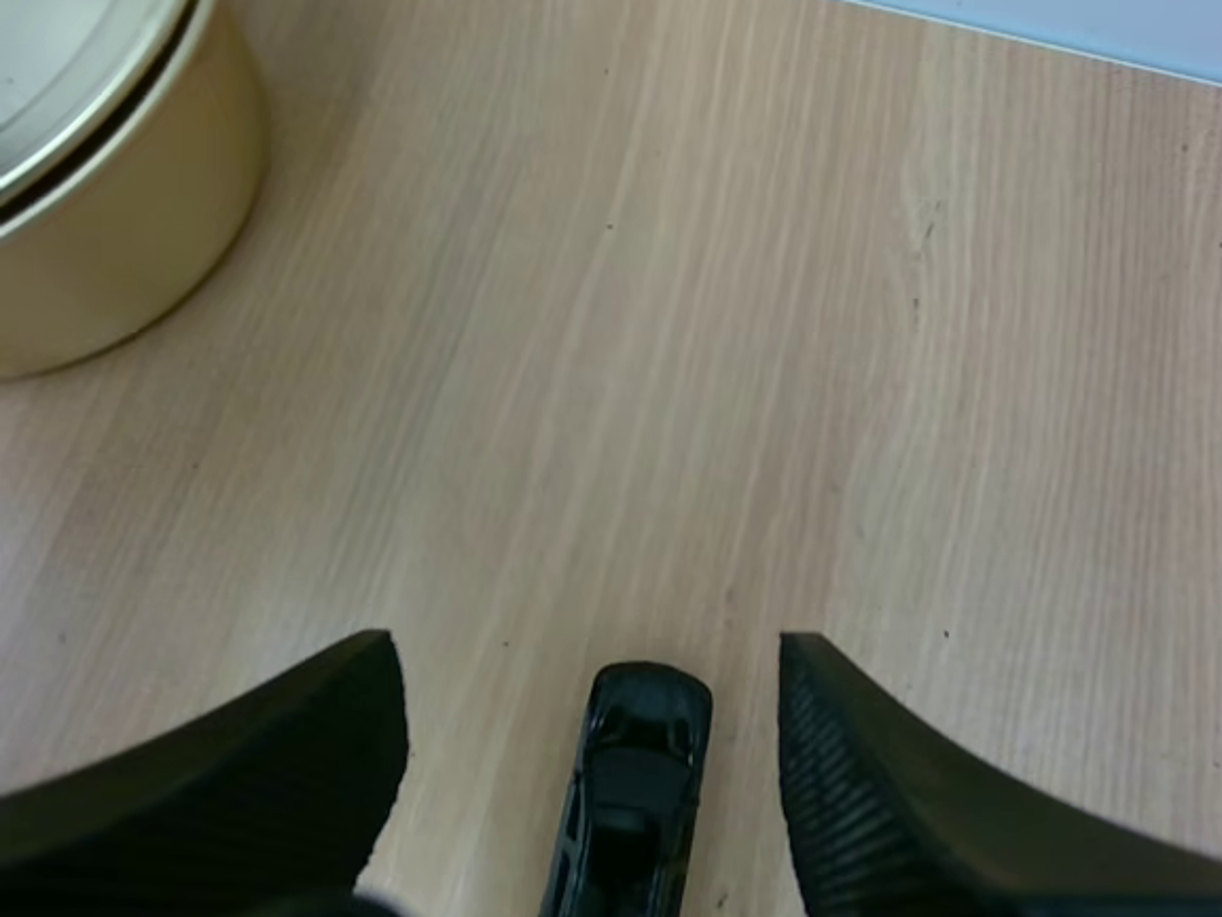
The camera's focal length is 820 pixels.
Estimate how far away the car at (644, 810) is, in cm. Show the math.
Physical size ≈ 2.6 cm
Endpoints: (566, 796), (694, 820)
Size in pixels = √((694 - 566)² + (820 - 796)²) = 130 px
Distance from the camera = focal length · physical size / size in pixels = 820 · 2.6 / 130 = 16.4 cm
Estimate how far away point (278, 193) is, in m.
0.222
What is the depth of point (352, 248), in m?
0.218
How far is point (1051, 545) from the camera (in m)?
0.205
